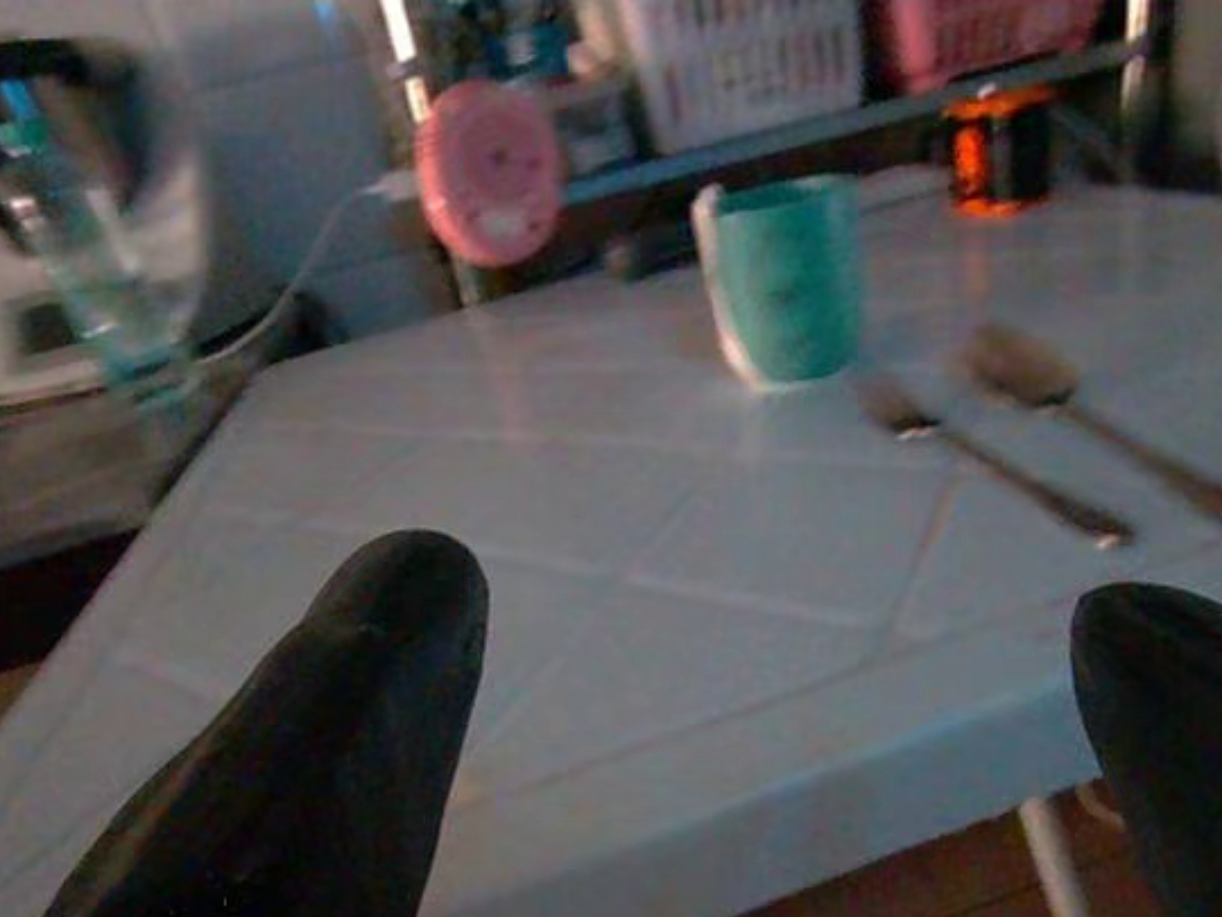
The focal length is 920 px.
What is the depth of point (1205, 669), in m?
0.078
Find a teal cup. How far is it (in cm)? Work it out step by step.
Pixel: (781, 277)
Edge pixels: (708, 293), (858, 275)
Apparent size = sqrt((858 - 708)^2 + (293 - 275)^2) = 151 px
Physical size ≈ 7.4 cm
Depth = focal length * physical size / apparent size = 920 * 7.4 / 151 = 45.1 cm
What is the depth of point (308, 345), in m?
1.031
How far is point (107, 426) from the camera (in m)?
0.737
